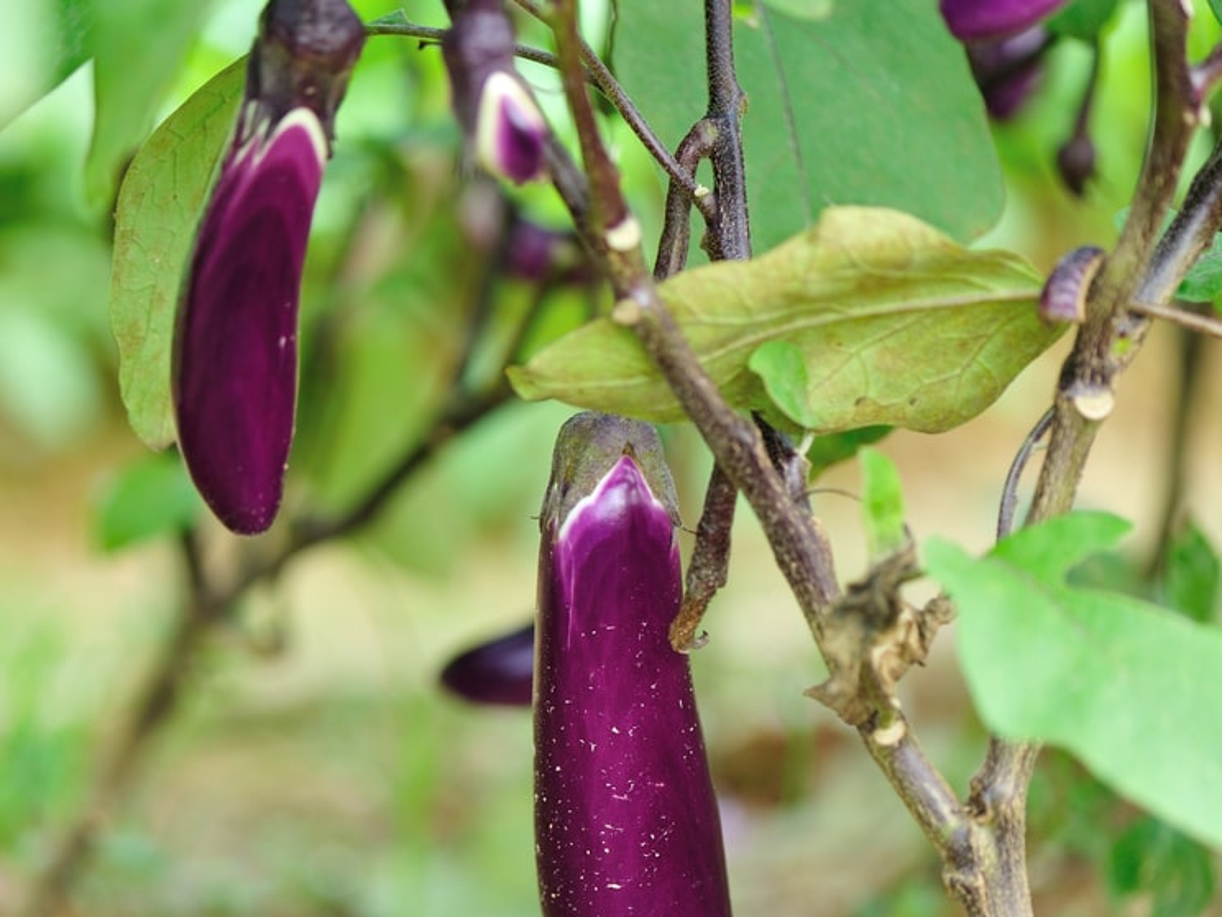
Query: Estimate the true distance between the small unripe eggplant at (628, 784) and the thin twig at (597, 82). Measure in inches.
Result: The distance from the small unripe eggplant at (628, 784) to the thin twig at (597, 82) is 6.0 in.
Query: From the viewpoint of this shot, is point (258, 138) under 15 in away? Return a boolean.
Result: false
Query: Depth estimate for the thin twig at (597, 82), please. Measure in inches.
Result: The depth of the thin twig at (597, 82) is 22.0 in.
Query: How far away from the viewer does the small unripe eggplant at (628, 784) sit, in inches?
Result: From the viewpoint of this photo, the small unripe eggplant at (628, 784) is 22.4 in away.
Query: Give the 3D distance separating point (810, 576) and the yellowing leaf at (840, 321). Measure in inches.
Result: The segment joining point (810, 576) and the yellowing leaf at (840, 321) has a length of 2.1 in.
